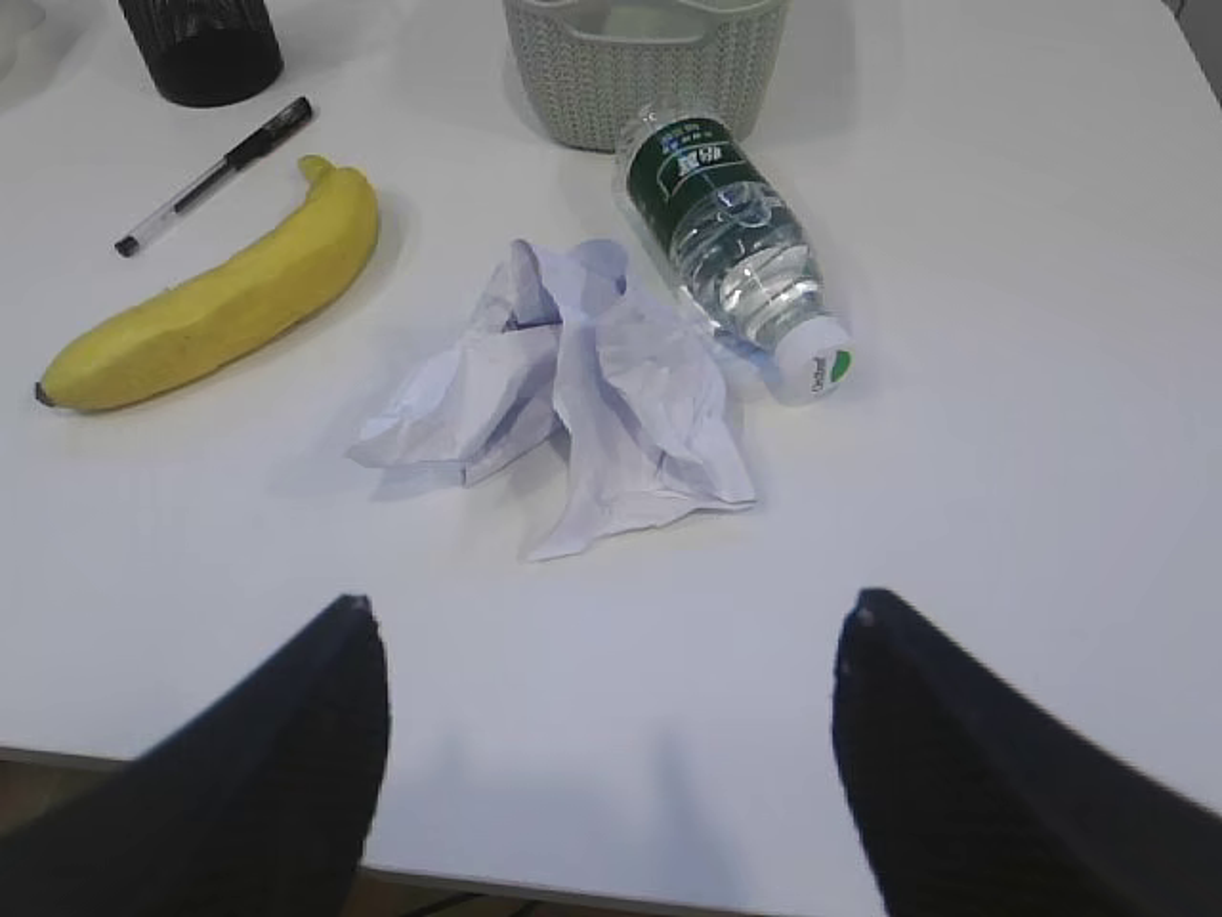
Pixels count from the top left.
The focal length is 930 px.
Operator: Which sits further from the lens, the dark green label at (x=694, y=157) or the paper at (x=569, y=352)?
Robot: the dark green label
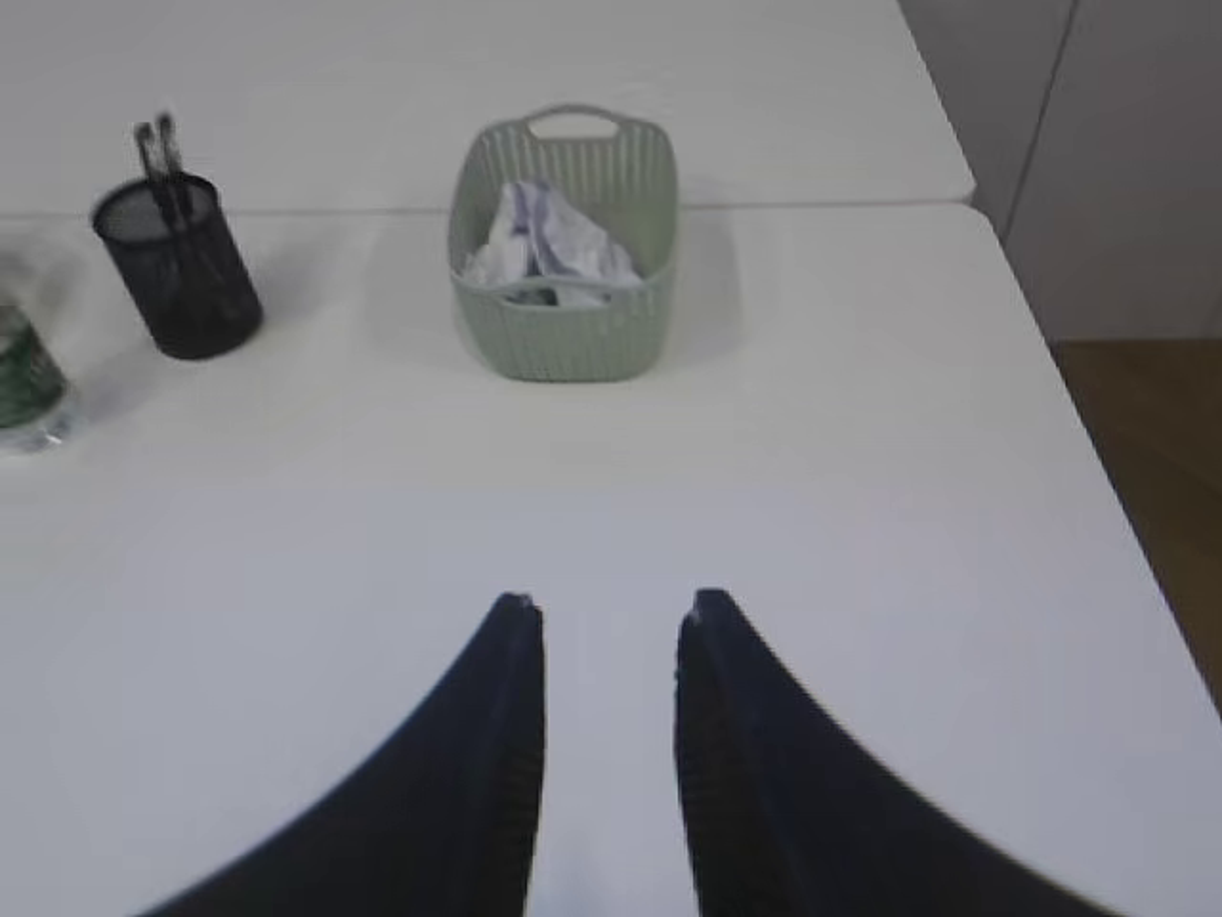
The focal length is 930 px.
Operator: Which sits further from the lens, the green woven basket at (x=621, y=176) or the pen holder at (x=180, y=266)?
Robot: the green woven basket
